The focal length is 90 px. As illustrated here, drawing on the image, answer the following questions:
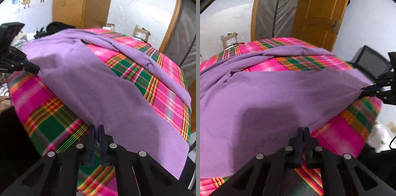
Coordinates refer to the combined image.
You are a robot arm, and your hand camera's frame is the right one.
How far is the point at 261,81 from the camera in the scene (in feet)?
0.665

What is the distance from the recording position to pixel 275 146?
0.112 m

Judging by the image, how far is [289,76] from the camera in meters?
0.229

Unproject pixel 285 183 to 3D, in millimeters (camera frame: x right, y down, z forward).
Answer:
(-19, 113, 83)

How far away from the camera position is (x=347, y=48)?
0.982 m

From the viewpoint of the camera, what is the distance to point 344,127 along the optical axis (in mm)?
153

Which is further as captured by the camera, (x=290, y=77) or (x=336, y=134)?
(x=290, y=77)

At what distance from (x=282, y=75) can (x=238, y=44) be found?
1.202 m

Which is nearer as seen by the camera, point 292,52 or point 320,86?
point 320,86

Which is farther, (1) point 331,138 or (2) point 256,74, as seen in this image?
(2) point 256,74

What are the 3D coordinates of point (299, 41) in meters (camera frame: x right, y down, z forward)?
(0.007, -0.399, 0.567)

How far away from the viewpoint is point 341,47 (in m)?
1.049

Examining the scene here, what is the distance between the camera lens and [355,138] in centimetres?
13.6

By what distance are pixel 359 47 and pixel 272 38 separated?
1.016m

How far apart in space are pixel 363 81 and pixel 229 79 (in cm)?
45.4

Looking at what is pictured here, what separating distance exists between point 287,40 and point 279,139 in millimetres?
623

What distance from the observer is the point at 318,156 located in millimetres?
67

